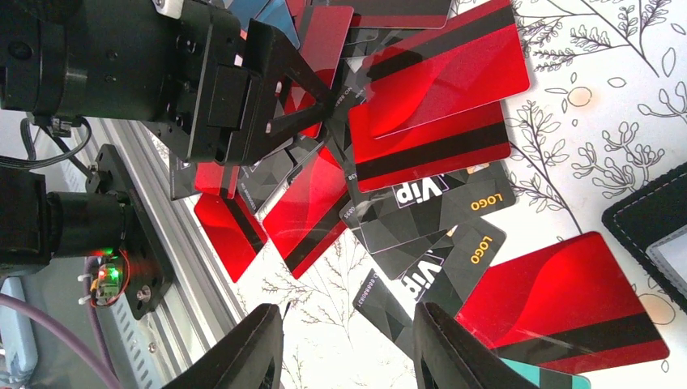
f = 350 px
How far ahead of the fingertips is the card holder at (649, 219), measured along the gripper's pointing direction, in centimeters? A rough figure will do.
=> The card holder at (649, 219) is 5 centimetres ahead.
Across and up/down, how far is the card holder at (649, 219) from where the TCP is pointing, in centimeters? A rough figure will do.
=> I'd say 12 centimetres to the right and 1 centimetre up.
